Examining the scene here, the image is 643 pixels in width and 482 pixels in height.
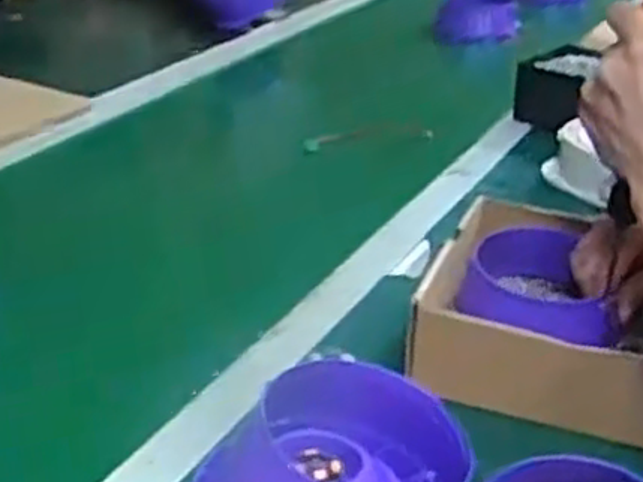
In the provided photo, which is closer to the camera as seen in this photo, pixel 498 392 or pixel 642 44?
pixel 642 44

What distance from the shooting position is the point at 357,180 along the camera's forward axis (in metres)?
1.290

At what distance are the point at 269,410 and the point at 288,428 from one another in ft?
0.047

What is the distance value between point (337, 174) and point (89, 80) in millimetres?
487

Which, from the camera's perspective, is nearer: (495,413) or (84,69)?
(495,413)

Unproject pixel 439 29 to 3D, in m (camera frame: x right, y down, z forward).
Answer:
(0.177, -0.317, 1.496)

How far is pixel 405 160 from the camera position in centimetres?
126.9

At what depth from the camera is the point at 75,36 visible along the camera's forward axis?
5.090ft

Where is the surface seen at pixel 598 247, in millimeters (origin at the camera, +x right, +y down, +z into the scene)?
(202, 5, 723)

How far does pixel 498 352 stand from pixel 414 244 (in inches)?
8.64

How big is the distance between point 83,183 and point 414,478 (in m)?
0.861

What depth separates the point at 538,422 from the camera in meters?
0.666

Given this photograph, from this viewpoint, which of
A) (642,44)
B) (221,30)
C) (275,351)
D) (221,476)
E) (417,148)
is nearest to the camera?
(221,476)

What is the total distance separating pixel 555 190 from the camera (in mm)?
1019

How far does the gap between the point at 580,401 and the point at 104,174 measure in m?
0.834

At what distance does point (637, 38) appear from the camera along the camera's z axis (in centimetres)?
58.9

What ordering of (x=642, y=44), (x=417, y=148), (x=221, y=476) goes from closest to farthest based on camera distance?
(x=221, y=476)
(x=642, y=44)
(x=417, y=148)

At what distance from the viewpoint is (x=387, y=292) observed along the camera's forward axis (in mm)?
804

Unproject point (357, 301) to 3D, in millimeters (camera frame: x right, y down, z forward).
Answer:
(28, 48, 781)

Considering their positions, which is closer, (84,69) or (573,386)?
(573,386)

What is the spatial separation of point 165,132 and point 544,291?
0.723 meters

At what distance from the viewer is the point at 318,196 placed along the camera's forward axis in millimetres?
1311

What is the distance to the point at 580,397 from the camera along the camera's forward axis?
0.630 metres
